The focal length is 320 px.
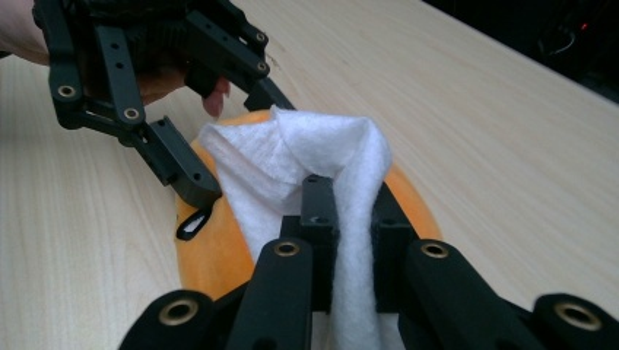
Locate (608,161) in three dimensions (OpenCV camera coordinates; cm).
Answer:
(29.2, -1.4, 30.8)

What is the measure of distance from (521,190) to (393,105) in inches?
5.68

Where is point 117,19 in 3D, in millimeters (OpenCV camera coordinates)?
(-95, -77, 157)

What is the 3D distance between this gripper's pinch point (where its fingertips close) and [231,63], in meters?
0.12

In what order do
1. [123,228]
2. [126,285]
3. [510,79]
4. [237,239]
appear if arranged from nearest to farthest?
[237,239] → [126,285] → [123,228] → [510,79]

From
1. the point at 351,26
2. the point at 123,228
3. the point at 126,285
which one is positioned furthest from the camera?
the point at 351,26

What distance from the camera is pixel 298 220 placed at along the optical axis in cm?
8.8

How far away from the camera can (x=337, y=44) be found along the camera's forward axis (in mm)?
420

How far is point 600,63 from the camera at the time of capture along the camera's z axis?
1.40 metres

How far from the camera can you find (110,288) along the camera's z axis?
188 millimetres

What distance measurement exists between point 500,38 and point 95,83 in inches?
64.85

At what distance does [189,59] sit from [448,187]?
220 mm

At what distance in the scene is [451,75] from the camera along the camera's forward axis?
393 mm

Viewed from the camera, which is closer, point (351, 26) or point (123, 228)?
point (123, 228)

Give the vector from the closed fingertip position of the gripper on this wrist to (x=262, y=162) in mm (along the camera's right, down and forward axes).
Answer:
(-27, -11, 9)

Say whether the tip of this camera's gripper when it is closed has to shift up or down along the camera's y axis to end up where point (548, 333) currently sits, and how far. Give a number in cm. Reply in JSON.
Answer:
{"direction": "down", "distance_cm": 1.9}

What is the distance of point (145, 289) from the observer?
19.0 cm

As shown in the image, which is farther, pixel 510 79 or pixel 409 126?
pixel 510 79

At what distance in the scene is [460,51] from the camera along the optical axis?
17.25 inches

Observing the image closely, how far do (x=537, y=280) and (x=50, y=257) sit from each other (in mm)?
320

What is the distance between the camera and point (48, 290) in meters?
0.18

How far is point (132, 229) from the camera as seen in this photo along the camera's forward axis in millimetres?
215

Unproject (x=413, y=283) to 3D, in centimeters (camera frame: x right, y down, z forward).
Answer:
(2.1, 2.1, 6.2)

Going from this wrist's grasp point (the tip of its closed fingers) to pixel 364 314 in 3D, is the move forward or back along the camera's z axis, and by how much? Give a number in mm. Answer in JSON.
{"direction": "back", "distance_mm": 40}

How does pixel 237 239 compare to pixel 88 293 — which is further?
pixel 88 293

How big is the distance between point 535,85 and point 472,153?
18.6 cm

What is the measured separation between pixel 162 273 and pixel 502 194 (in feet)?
0.88
